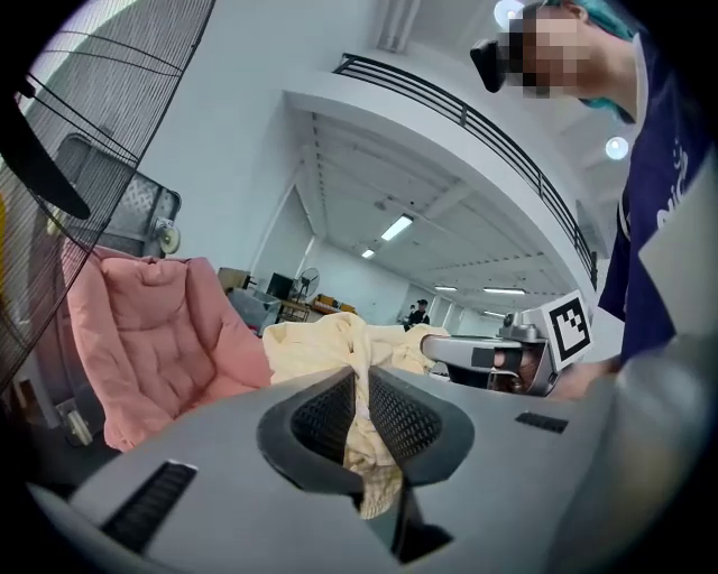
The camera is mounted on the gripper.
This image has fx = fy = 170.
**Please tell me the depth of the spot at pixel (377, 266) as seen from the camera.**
16.5 feet

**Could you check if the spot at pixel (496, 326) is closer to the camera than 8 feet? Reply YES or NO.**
NO

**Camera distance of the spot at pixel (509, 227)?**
6.4 feet

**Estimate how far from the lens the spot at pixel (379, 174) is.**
7.2 feet

